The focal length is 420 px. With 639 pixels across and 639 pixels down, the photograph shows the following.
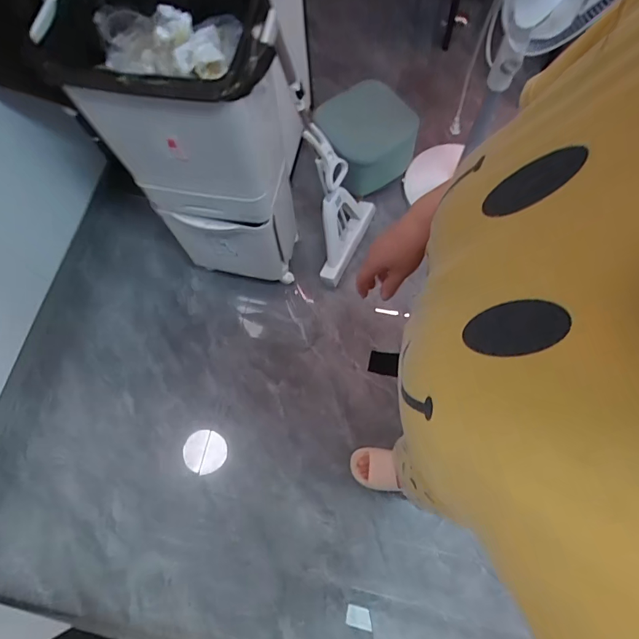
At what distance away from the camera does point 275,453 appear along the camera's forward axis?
4.136ft

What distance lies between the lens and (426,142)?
61.99 inches

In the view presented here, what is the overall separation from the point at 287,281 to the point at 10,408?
3.210 feet

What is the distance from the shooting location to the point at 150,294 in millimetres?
1508

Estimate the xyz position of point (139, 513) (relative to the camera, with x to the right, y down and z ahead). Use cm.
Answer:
(-52.0, 56.1, 121.9)

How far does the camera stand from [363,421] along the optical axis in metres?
1.305

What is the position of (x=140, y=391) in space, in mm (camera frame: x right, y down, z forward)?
(-619, 247, 1455)

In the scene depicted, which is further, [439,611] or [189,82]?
[439,611]

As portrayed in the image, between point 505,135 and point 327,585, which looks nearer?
point 505,135

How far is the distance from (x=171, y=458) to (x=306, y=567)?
0.513m

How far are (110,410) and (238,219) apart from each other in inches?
31.64

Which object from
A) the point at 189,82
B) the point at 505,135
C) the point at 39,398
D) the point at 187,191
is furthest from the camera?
the point at 39,398

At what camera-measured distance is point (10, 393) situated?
4.413 feet

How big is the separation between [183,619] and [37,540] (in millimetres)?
493

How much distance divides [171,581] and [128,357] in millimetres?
720

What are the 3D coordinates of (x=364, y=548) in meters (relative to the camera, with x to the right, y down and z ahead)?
(0.127, 0.649, 1.190)

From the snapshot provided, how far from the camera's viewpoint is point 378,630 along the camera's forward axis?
111.4 centimetres

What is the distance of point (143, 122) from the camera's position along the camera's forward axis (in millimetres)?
790

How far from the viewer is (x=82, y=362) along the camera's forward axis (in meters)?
1.447

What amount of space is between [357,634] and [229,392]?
755 millimetres

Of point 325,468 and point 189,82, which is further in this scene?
point 325,468

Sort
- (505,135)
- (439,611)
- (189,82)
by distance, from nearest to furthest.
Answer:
(505,135) → (189,82) → (439,611)

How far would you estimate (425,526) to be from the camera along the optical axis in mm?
1228
